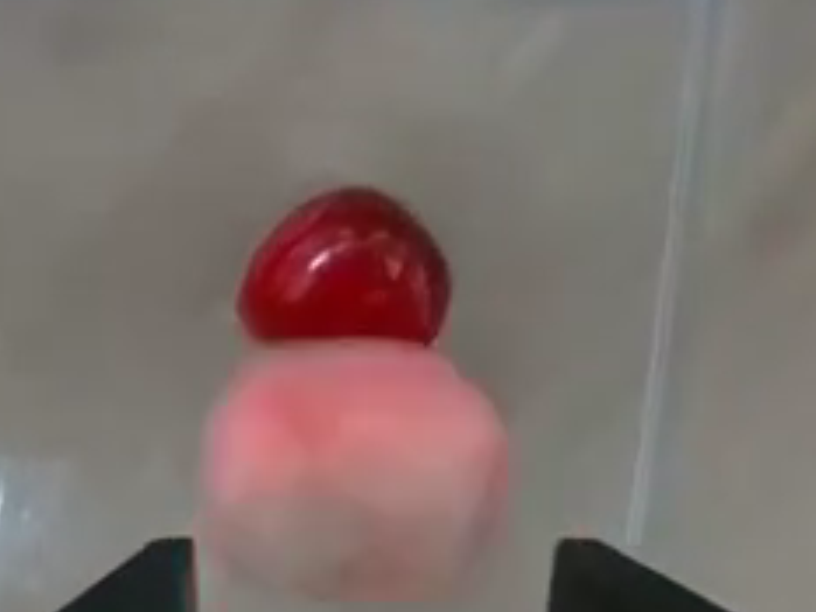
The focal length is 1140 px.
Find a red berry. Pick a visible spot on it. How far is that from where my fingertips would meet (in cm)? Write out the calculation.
Where the fingertips would meet: pixel (396, 599), depth: about 11.0 cm
Red berry: pixel (344, 271), depth: about 13.9 cm
Ahead = object depth - fingertip depth = 13.9 - 11.0 = 2.9 cm
Right of the fingertips: about -0.4 cm
Down from the fingertips: about -3.5 cm
Straight-line distance = sqrt(ahead^2 + right^2 + down^2) = sqrt(2.9^2 + (-0.4)^2 + (-3.5)^2) = 4.6 cm
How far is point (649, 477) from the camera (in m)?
0.166
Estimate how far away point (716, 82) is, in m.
0.152
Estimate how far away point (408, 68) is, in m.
0.147
